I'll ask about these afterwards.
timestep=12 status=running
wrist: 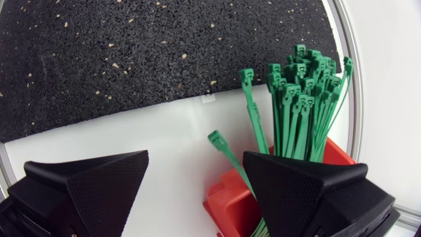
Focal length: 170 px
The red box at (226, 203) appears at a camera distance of four inches.
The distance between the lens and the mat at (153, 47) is five inches.
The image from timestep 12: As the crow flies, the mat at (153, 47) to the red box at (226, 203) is six inches.
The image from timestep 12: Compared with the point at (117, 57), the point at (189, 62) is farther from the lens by one inch.
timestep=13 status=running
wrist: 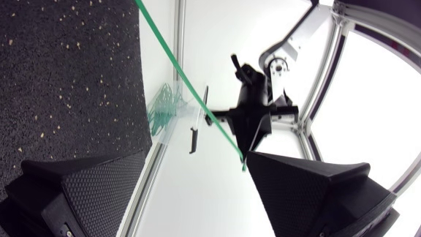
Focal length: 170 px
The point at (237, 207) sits twenty-two inches from the camera.
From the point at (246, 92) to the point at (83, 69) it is eleven inches.
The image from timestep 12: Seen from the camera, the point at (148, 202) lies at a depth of six inches.
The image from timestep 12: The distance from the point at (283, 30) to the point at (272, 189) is eight inches.
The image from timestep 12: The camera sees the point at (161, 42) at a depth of five inches.
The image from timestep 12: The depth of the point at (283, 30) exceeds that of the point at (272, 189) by five inches.
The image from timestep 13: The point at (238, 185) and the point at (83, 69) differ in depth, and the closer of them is the point at (83, 69).
